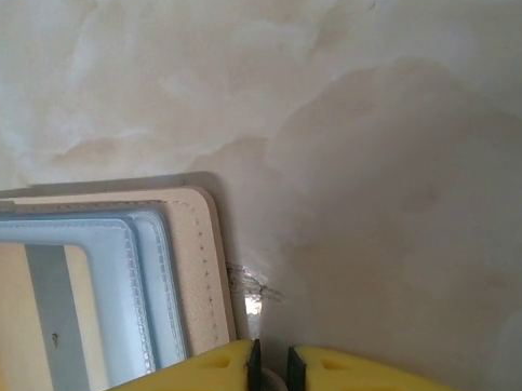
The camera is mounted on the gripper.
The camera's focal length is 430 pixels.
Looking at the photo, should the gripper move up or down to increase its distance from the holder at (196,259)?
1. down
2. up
1
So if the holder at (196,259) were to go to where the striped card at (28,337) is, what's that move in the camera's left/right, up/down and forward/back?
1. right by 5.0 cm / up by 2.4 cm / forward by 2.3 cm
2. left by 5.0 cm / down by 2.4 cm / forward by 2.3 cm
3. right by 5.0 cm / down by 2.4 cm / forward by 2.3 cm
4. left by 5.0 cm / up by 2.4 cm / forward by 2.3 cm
2
